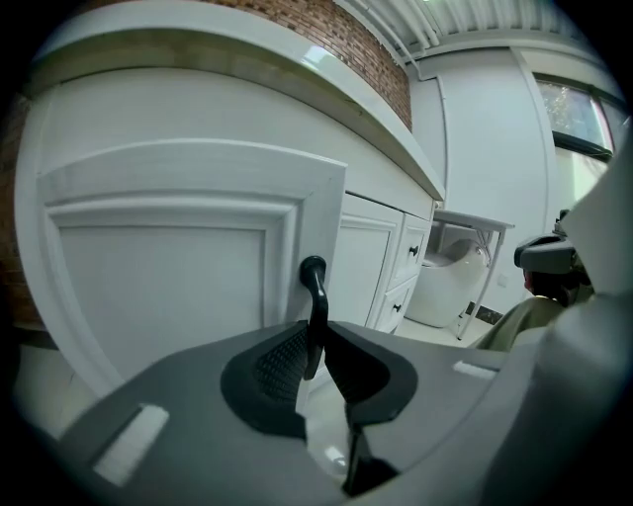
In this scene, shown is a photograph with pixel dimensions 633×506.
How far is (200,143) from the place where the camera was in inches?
3.44

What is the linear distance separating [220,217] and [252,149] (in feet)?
0.233

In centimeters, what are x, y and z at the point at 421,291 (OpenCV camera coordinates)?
(65.5, 25.7, 80.2)

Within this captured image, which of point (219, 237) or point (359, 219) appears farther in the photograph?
point (359, 219)

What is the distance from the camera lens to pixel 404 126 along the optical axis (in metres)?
0.183

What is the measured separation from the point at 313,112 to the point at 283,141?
0.055 m

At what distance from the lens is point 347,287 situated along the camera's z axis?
273 mm

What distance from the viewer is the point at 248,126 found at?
105 mm

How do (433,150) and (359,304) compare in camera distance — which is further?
(433,150)

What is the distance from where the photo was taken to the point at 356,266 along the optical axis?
0.272 meters

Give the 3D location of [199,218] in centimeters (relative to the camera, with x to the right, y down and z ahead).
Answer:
(-10.5, -2.8, 11.2)

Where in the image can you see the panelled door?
(167,278)

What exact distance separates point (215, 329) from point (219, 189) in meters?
0.156

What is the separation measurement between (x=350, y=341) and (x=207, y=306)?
0.154 meters

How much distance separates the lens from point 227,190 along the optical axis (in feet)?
0.388

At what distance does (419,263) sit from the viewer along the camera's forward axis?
0.553 metres

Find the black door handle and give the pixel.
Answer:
(314, 286)

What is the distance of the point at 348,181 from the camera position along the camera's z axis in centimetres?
19.6

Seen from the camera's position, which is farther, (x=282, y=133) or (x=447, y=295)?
(x=447, y=295)
